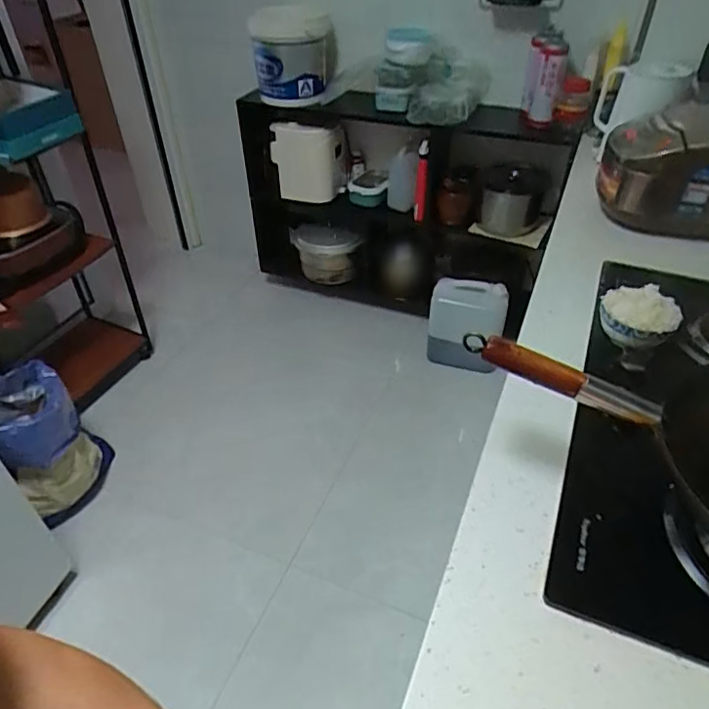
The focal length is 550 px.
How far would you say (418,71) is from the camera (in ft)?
5.757

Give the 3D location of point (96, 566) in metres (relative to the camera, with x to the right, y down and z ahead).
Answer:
(-0.713, 0.586, 1.521)

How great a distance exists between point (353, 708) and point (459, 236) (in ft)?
5.110

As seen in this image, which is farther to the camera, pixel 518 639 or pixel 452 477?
pixel 452 477

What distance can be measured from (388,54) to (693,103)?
830mm

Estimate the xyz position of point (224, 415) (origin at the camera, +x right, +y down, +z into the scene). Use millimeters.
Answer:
(-464, 217, 1964)

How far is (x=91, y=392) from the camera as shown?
1.949 meters

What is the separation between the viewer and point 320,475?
180.1 cm

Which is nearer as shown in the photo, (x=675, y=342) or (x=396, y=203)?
(x=675, y=342)

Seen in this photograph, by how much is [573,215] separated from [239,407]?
4.145 ft

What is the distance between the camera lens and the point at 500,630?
0.576m

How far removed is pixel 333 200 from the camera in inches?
88.45

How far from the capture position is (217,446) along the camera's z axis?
185.1cm

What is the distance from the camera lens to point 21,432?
1.317 metres

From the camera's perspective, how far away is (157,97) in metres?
1.915

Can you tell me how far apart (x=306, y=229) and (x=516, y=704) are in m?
1.856

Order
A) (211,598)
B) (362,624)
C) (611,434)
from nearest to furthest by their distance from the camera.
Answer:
(611,434) < (362,624) < (211,598)

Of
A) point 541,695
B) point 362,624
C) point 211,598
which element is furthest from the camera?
point 211,598

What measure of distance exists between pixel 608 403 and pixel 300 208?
5.642 feet

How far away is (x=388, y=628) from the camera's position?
132.2cm

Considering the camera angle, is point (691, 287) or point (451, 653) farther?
point (691, 287)

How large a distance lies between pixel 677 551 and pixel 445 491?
1.050m

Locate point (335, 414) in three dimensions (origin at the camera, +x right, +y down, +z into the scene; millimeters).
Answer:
(-68, 214, 1969)
